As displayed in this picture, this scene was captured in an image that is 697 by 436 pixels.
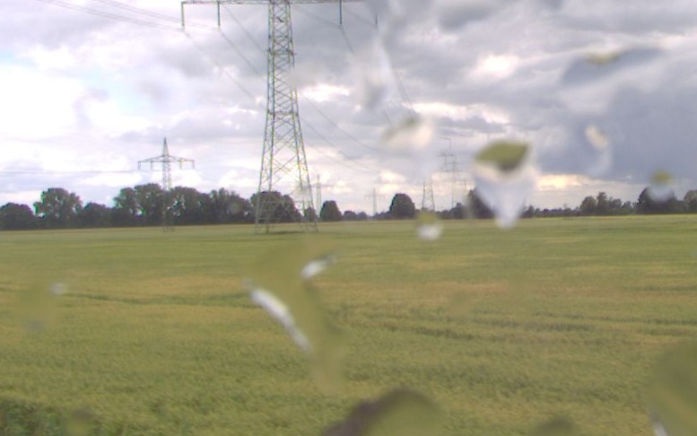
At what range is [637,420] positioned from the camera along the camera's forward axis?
10.4 m

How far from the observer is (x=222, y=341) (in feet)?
62.0

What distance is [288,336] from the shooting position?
19585 mm

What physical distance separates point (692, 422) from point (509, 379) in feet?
11.2

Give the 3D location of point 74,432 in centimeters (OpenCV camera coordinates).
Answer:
(-306, 239, 1080)

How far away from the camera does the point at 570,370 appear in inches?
547

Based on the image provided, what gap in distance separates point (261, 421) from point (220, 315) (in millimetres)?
14940

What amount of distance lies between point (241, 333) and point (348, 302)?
25.3 ft

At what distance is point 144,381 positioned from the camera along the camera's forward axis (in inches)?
548

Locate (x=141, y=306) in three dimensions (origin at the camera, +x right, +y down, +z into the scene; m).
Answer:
(-6.39, 2.73, 29.68)

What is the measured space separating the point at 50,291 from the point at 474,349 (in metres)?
26.0

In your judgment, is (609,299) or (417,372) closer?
(417,372)

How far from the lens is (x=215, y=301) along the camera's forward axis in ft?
98.4

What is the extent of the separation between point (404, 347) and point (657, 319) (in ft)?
22.7

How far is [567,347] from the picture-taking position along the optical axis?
55.0 feet

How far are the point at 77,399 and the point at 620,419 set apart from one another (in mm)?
7172

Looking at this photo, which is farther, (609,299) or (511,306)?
(609,299)

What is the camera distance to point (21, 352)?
18.4m

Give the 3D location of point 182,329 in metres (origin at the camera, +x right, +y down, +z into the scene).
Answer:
(-3.76, 2.53, 21.64)

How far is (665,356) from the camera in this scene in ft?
48.9

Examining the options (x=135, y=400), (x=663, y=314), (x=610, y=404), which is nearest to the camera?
(x=610, y=404)

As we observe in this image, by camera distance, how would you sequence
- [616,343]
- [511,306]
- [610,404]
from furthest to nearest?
1. [511,306]
2. [616,343]
3. [610,404]

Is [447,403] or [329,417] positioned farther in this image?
[447,403]
